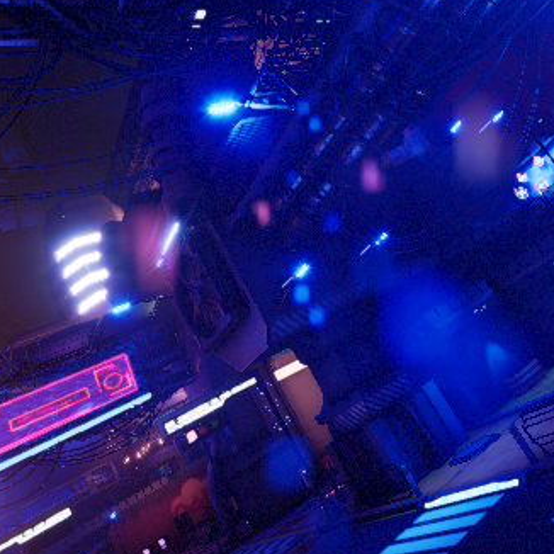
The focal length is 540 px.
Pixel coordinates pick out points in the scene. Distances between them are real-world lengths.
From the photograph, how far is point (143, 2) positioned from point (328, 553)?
19295 millimetres

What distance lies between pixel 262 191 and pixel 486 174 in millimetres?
18224

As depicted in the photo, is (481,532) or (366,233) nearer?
(481,532)

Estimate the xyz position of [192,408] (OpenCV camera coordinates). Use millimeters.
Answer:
(-3560, 5499, 25236)

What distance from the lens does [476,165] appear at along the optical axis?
108 ft

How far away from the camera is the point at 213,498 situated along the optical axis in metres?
42.0

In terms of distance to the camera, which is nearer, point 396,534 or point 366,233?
point 396,534

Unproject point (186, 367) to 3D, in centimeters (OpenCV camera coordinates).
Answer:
(-652, 630, 4217)

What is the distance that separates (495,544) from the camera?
12.7 m

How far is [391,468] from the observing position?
21898 mm

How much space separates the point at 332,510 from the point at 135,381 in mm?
19406

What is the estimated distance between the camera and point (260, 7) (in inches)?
578

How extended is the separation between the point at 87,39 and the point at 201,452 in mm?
57272

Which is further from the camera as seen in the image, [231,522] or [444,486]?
[231,522]

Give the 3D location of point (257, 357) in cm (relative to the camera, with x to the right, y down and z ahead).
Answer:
(-71, 313, 2341)

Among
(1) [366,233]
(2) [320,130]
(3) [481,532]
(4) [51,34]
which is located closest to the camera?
(4) [51,34]

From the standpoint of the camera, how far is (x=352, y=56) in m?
15.4

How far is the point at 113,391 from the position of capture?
38949mm

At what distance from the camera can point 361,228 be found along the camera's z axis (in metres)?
27.4

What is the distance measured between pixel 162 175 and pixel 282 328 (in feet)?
42.6

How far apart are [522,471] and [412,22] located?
41.4 ft

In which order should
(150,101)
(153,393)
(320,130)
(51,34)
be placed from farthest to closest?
(153,393), (150,101), (320,130), (51,34)

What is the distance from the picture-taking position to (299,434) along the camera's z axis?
4245 cm
